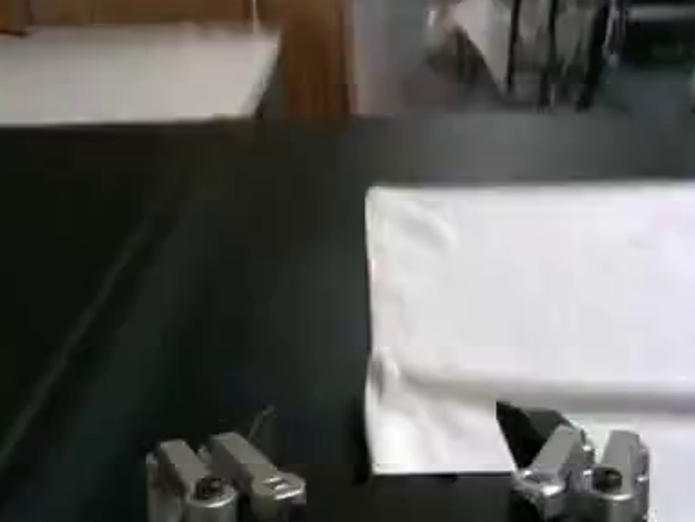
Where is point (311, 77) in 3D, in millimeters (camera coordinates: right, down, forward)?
(-71, -364, 1207)

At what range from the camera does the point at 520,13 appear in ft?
11.62

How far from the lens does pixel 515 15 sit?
3368 mm

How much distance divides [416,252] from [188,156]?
0.30 meters

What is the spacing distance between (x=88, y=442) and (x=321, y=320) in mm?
154

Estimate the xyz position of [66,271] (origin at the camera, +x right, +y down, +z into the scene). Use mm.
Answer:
(-213, 8, 461)

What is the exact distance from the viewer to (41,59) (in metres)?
1.03

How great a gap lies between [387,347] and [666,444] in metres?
0.16

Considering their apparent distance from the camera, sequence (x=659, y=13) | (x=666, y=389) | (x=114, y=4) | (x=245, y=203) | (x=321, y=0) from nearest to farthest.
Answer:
(x=666, y=389) → (x=245, y=203) → (x=321, y=0) → (x=114, y=4) → (x=659, y=13)

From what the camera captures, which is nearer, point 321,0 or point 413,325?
point 413,325

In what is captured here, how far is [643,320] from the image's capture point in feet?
1.24

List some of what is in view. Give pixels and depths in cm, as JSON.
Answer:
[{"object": "shirt", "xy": [639, 303], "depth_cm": 39.0}]

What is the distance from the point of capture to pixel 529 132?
646mm

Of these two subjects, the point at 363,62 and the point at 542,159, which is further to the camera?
the point at 363,62

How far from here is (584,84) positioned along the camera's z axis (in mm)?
2447

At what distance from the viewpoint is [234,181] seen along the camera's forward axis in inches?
22.72

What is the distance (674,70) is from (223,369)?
412.8cm

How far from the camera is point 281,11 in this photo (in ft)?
3.94
